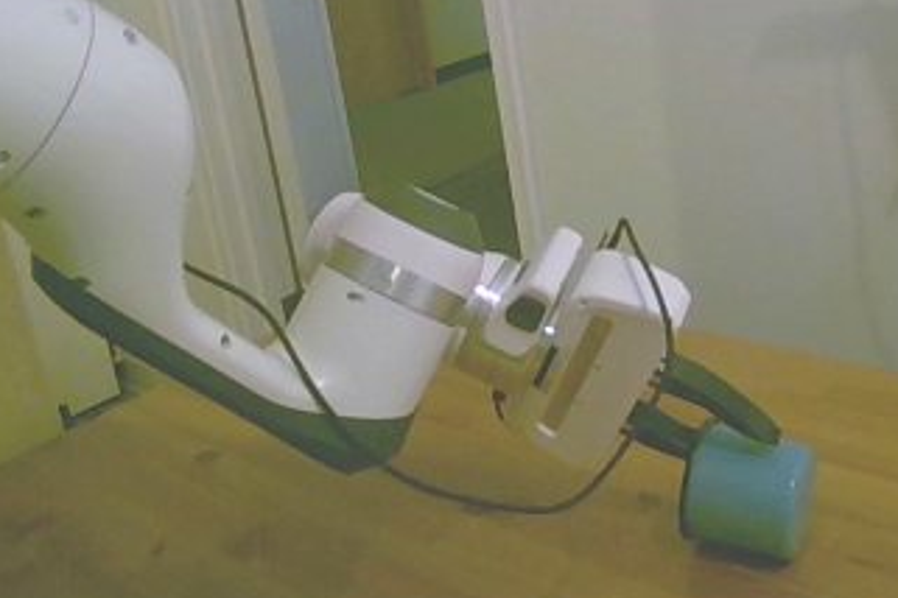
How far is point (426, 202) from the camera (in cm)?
68.1
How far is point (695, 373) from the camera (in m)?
0.754
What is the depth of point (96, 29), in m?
0.512
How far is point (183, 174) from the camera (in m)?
0.546
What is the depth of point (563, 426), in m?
0.805
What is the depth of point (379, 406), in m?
0.655
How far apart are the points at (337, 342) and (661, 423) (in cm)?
25.8
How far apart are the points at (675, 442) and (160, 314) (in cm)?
38.1
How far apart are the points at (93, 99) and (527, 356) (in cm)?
34.6
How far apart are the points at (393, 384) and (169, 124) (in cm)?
21.7
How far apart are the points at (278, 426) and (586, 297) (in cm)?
20.4
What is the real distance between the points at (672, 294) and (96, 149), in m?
0.365
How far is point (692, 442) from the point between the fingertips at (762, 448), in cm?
4.9
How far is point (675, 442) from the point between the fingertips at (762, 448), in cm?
6.1
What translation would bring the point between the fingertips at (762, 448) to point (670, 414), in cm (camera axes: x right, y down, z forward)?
-6.3, -1.8, 2.2
